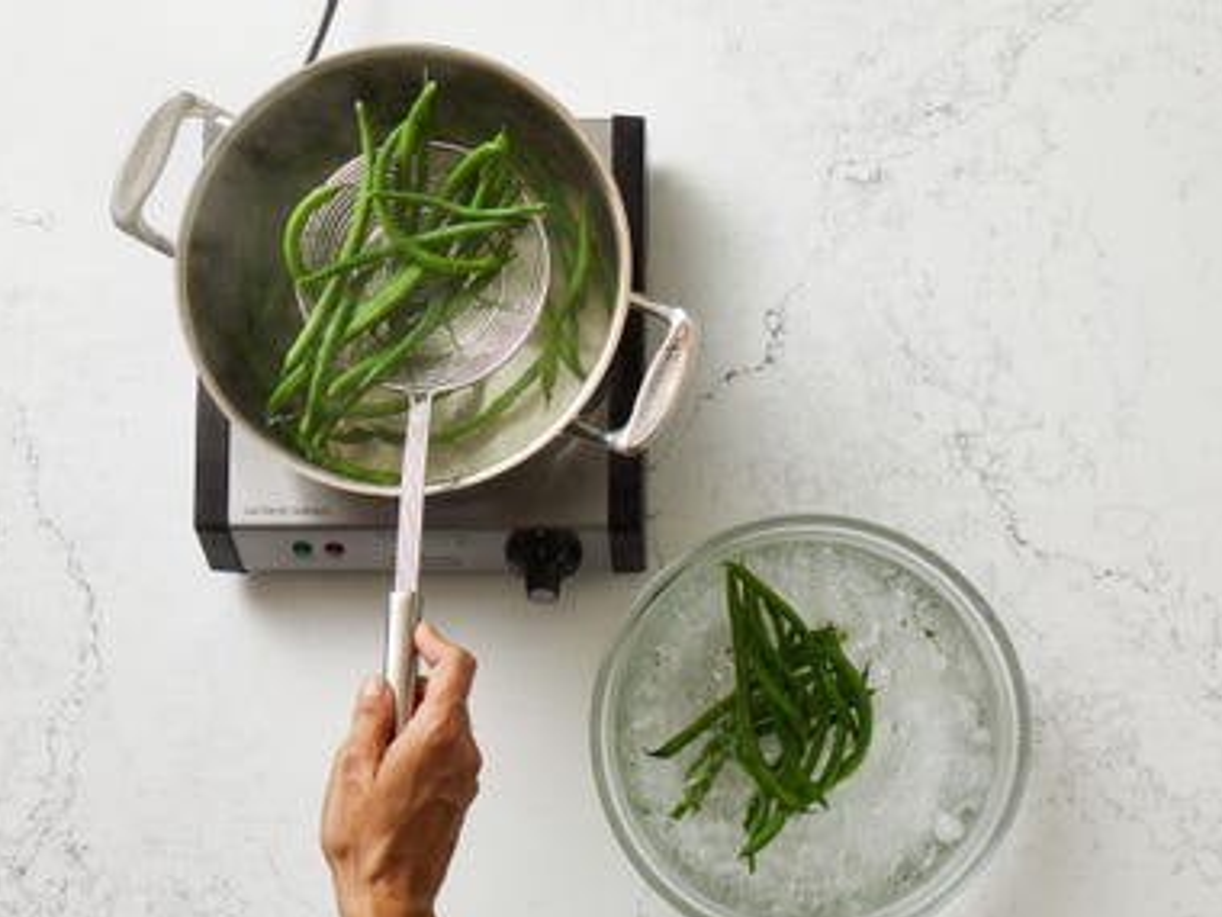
the spider strainer at (429,374) → the glass mixing bowl at (873,809) length (meters)	0.4
range to the stainless steel pot at (300,162) (meters)	1.4
the spider strainer at (429,374) depth value (meters)	1.4
